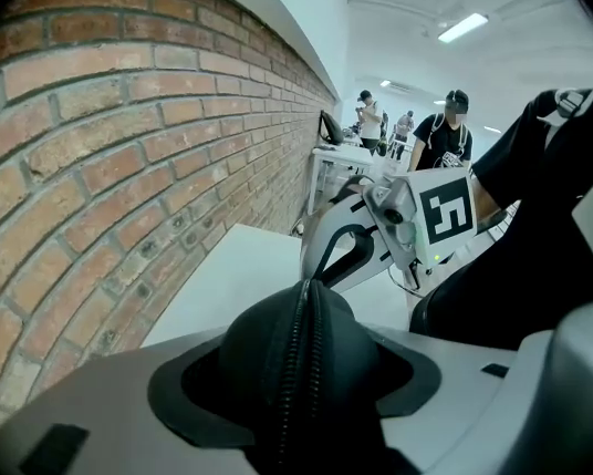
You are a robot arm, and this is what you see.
Any idea how far the spot at column 401, row 215 is from the spot at column 209, row 177?
(A) 46.7 cm
(B) 24.5 cm
(C) 89.0 cm
-> (A) 46.7 cm
I want to know how far the spot at column 394, row 246 is from the camera.
(A) 11.6 cm
(B) 16.7 cm
(C) 23.9 cm
-> (B) 16.7 cm
What's the camera depth reading for the spot at column 393, row 116?
(A) 333.0 cm
(B) 819.4 cm
(C) 522.3 cm
-> (A) 333.0 cm
Tell me the distance from the viewpoint to the spot at column 209, row 177.
(A) 22.2 cm
(B) 6.1 cm
(C) 42.4 cm
(D) 11.7 cm
-> (C) 42.4 cm
Next: the spot at column 188, row 204 or the spot at column 430, row 217, which is closer to the camera?
(A) the spot at column 430, row 217
(B) the spot at column 188, row 204
-> (A) the spot at column 430, row 217
